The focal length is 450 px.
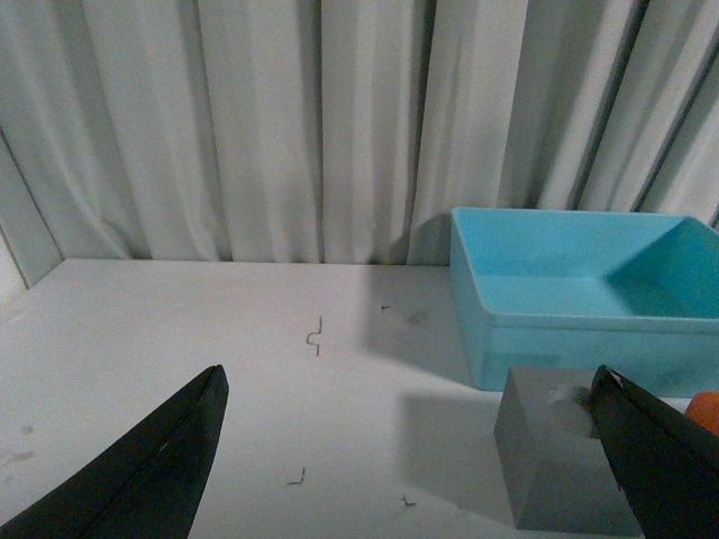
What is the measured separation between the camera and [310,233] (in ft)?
2.085

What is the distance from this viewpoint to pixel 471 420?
422 mm

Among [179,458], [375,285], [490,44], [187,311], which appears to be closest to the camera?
[179,458]

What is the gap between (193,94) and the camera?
0.537 m

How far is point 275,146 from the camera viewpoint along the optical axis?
1.830 feet

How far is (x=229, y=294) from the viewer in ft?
1.943

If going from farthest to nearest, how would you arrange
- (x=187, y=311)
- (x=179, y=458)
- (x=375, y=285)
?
(x=375, y=285), (x=187, y=311), (x=179, y=458)

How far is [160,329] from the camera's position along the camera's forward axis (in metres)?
0.531

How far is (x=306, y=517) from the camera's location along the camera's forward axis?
341mm

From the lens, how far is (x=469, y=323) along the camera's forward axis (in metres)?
0.471

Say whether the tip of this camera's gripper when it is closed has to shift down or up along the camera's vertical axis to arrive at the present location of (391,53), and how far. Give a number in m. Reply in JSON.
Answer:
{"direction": "up", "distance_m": 0.271}

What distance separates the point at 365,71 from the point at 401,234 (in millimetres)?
221

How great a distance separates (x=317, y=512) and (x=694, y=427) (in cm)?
32.2

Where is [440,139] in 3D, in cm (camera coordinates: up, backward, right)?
(16.5, -54.2, 9.9)

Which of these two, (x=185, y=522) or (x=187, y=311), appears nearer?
(x=185, y=522)

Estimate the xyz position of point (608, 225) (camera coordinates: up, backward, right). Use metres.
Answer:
(0.068, -0.590, 0.330)

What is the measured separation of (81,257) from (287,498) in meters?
0.517

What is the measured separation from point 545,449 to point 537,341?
126mm

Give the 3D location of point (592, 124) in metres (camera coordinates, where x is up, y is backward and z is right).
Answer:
(0.188, -0.550, 0.288)

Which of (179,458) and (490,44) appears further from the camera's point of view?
(490,44)

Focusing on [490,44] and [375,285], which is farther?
[375,285]

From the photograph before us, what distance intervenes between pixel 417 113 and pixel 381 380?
31.7 cm

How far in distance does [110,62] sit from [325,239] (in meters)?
0.331

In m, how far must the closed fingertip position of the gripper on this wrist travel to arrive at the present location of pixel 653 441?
0.050

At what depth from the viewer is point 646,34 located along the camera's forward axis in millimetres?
490

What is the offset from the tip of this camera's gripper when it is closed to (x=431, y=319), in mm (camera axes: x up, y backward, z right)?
(-32, -450, 80)

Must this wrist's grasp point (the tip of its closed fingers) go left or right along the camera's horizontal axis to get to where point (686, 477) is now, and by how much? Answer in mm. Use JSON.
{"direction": "right", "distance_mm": 46}
